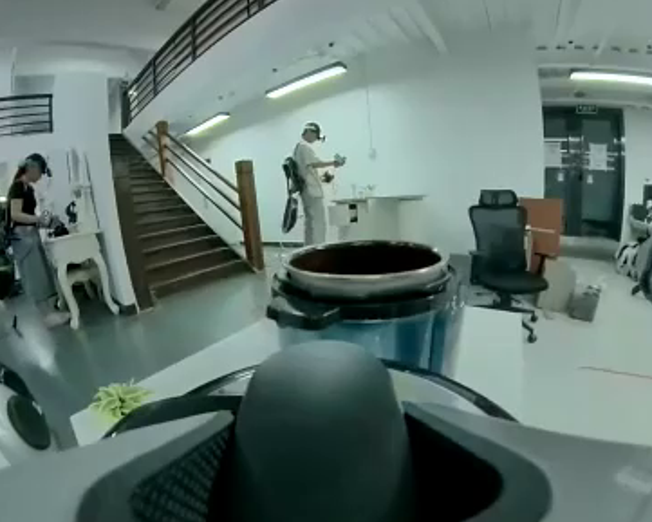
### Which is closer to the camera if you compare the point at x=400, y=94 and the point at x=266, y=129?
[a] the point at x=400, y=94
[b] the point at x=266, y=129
a

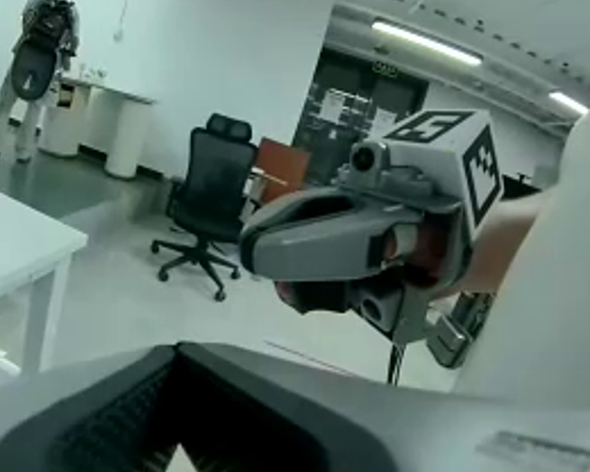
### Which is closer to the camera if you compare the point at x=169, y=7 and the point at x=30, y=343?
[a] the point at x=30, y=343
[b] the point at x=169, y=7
a

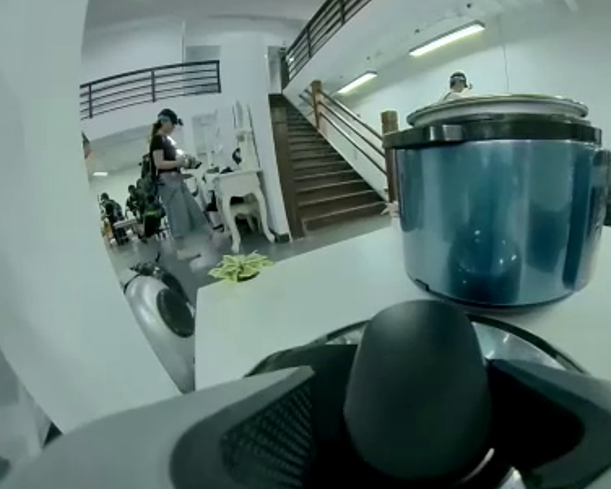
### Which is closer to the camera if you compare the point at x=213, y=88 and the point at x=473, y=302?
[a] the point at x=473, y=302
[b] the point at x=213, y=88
a

